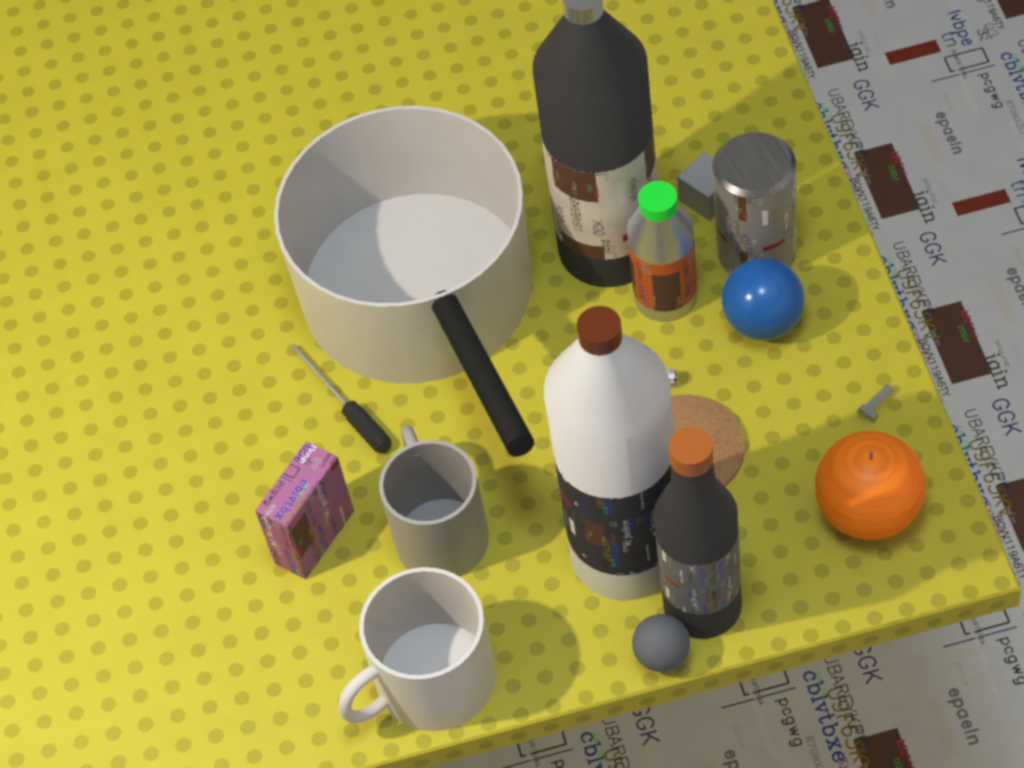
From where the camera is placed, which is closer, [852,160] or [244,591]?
[244,591]

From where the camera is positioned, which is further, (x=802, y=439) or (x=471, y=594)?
(x=802, y=439)

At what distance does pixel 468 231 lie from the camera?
2.107 m

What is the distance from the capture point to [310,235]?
2089 mm

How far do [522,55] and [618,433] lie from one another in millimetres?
603

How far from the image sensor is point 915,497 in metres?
1.868

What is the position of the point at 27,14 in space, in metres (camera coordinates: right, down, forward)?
(-0.447, -0.341, 2.298)

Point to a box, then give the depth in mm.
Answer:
(305, 510), 1890 mm

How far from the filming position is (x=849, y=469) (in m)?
1.863

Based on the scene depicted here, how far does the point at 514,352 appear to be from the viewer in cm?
204.0

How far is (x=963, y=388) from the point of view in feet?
9.415

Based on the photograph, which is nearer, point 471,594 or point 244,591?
point 471,594

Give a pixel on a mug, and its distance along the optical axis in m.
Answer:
[423, 642], 1.899 m

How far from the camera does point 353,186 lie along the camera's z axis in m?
2.103

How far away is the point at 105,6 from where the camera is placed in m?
2.294

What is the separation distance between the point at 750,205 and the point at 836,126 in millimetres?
1165

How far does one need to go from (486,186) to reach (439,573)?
397 mm

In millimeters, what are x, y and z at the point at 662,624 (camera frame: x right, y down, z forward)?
(111, 178, 1844)

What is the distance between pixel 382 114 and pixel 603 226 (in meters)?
0.210
